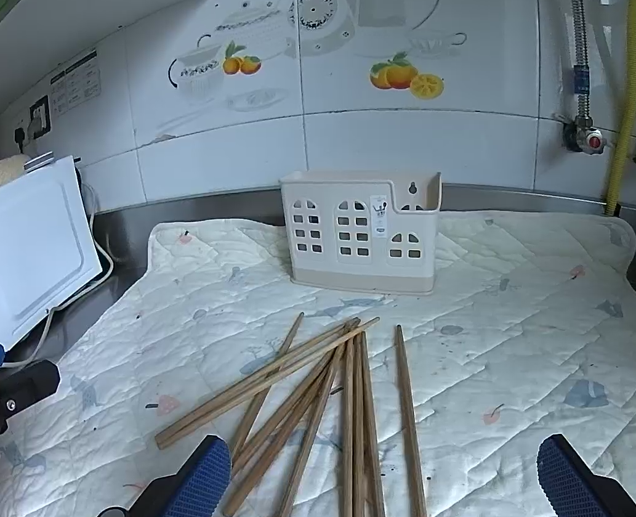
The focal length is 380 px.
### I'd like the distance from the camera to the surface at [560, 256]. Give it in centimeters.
45.9 cm

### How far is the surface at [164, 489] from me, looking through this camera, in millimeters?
74 mm

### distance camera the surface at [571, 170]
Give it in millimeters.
445 mm

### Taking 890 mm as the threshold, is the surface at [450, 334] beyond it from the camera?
no

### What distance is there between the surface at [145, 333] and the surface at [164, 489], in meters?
0.418 m

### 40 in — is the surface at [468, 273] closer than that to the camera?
yes

